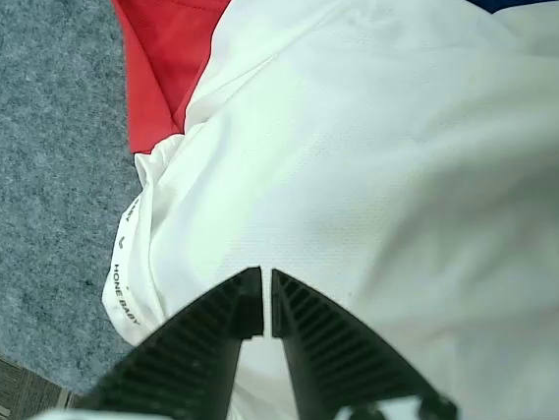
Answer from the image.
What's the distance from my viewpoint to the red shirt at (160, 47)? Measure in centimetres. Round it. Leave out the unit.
23
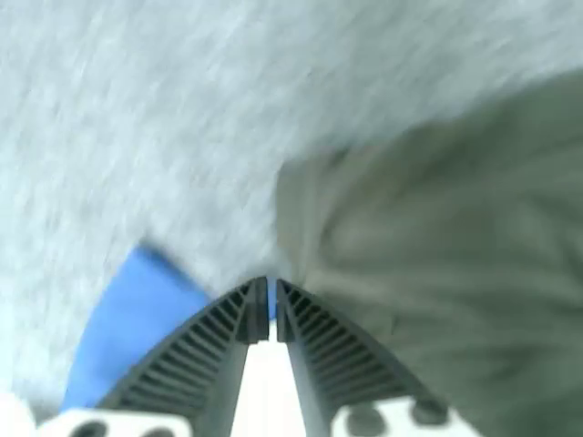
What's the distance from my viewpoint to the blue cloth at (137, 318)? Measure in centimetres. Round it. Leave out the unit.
23
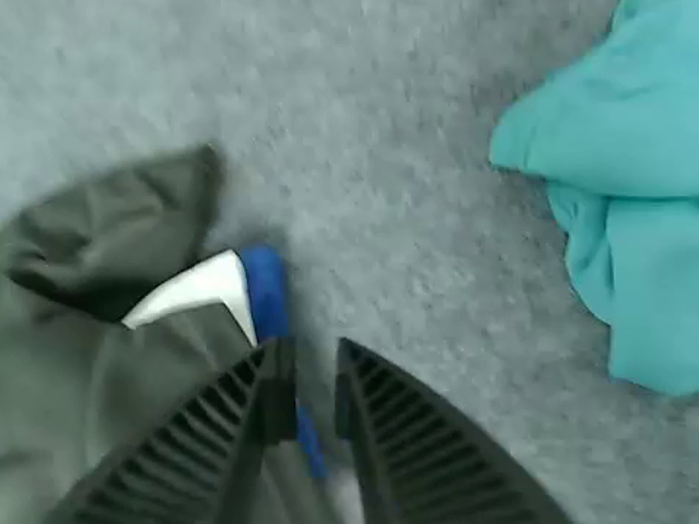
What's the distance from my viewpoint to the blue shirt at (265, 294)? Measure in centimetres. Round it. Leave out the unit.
28
